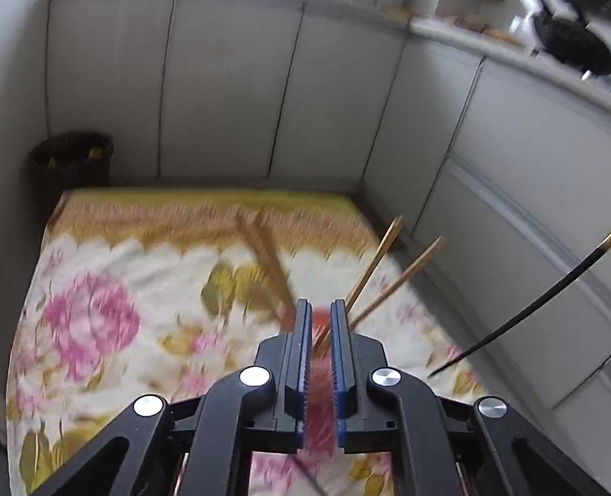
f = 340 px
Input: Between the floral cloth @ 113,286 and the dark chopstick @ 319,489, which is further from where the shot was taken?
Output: floral cloth
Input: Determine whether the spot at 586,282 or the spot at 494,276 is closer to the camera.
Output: spot at 586,282
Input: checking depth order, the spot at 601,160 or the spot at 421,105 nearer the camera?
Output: spot at 601,160
